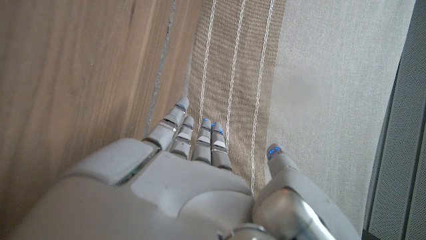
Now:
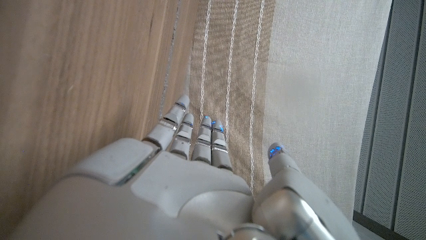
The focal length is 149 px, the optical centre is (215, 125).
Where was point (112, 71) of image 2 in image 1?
[57, 65]
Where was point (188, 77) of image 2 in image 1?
[188, 78]
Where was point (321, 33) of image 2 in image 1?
[334, 37]
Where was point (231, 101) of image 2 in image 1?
[234, 105]
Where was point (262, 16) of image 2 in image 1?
[271, 15]
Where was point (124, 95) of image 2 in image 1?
[85, 99]
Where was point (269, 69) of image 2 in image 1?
[276, 73]
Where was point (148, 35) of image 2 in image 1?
[128, 22]
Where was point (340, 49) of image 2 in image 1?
[355, 55]
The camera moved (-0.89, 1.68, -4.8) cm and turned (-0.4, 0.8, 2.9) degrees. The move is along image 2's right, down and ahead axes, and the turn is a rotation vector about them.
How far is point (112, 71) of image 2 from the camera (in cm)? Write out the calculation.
In image 1: (57, 65)
Lens distortion: small, but non-square pixels can throw off triangulation
Estimated depth ≈ 14.7 cm
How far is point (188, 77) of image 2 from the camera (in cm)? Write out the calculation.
In image 1: (188, 78)
Lens distortion: small
Corrected for the turn = (188, 78) rotated by (0.4, -0.8, -2.9) degrees = (183, 78)
Parallax in x = 183 - 188 = -5 px, too small to triangulate
Estimated depth ≈ 58.6 cm
